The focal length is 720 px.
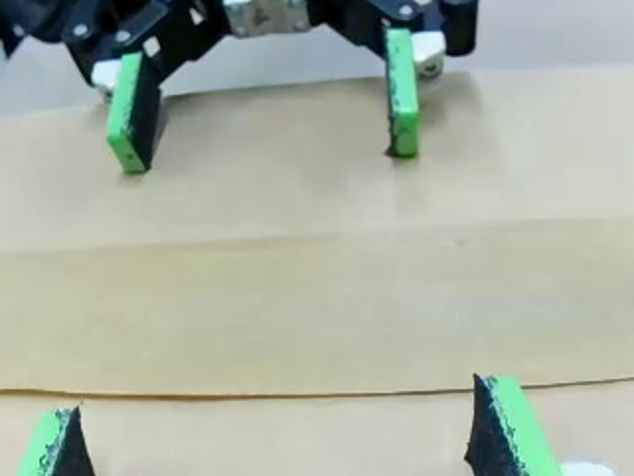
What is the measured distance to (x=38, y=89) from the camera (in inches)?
20.87

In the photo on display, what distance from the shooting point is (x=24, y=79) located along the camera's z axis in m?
0.549

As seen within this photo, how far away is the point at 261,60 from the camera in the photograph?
0.526 metres

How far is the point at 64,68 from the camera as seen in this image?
0.551m

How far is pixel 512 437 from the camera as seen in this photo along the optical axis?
121mm
